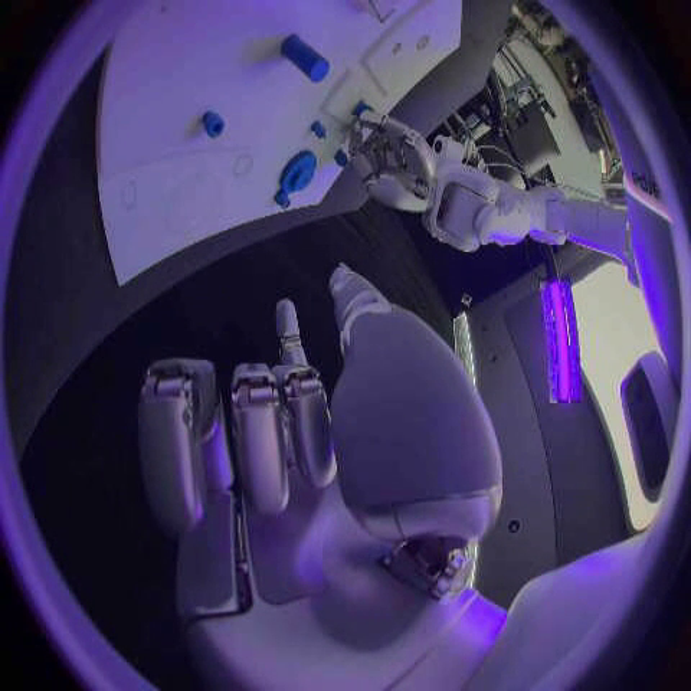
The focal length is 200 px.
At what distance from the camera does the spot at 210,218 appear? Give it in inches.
7.0 inches
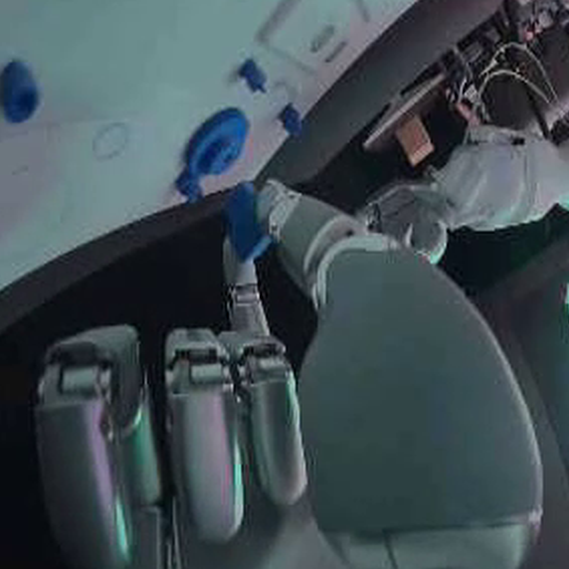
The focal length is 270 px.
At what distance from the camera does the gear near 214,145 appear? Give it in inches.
8.2 inches
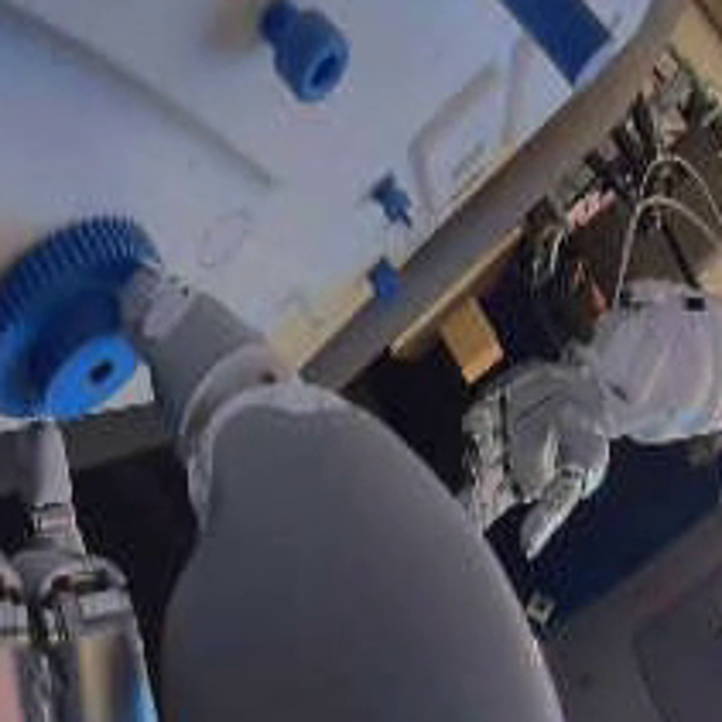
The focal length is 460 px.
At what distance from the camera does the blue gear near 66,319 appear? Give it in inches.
3.8 inches
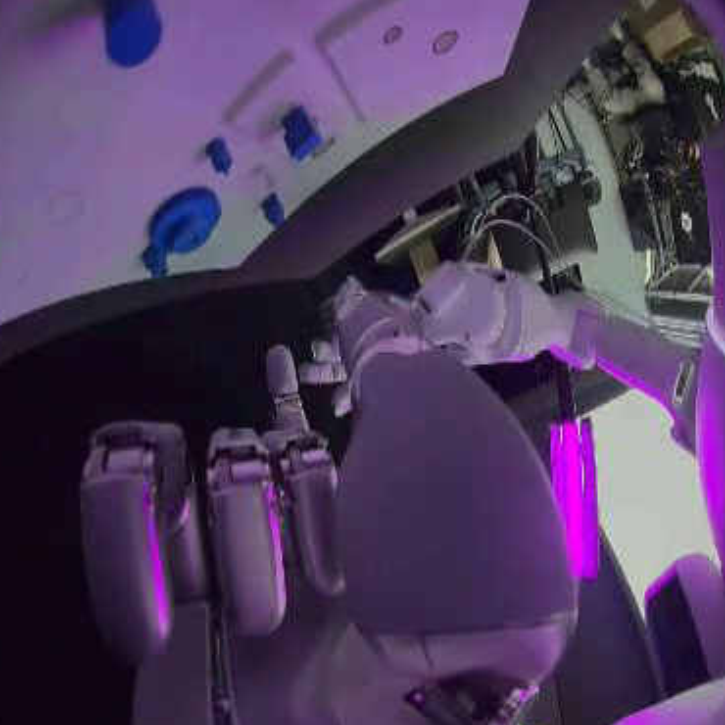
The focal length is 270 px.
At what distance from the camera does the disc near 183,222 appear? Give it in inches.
6.6 inches
